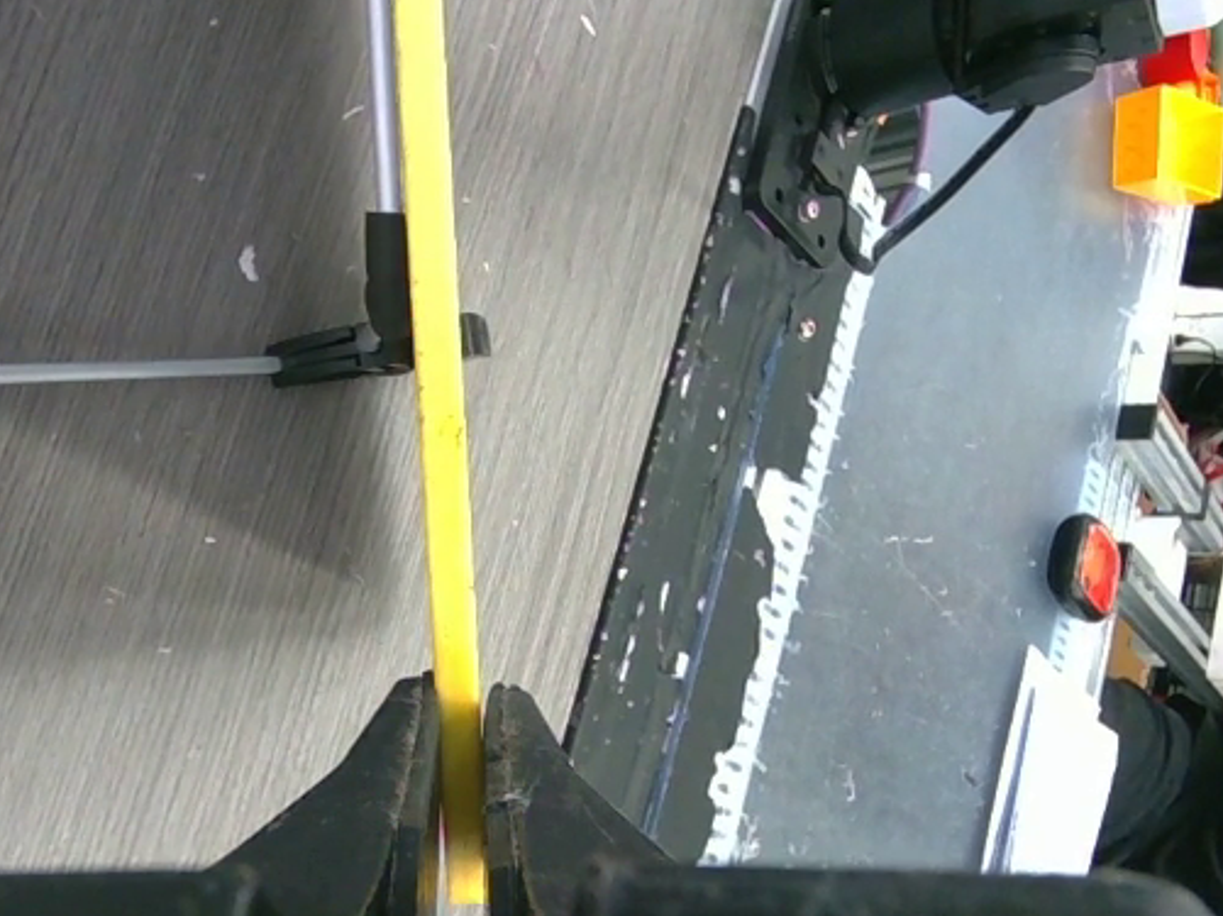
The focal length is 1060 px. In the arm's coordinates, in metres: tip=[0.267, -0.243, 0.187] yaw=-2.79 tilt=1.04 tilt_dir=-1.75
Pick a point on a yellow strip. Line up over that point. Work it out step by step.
Yellow strip: pixel (447, 585)
Spot straight below the gripper: (42, 629)
Error right in the image ≈ -0.012 m (as if seen from straight overhead; perspective puts the point's pixel right of the landing spot)
Error up in the image ≈ 0.018 m
Image right, in the arm's axes = (cos(yaw), sin(yaw)) = (cos(-2.79), sin(-2.79)) = (-0.939, -0.344)
Image up, in the arm's axes = (-sin(yaw), cos(yaw)) = (0.344, -0.939)
Move = error right × image right + error up × image up = -0.012 × (-0.939, -0.344) + 0.018 × (0.344, -0.939) = (0.017, -0.013) m
Goal = tip + move = (0.267, -0.243) + (0.017, -0.013) = (0.284, -0.256) m
Distance to move = √(0.017² + (-0.013)²) = 0.021 m
Lined up to begin with (within 0.02 m)? 0.021 ≥ 0.02, so no
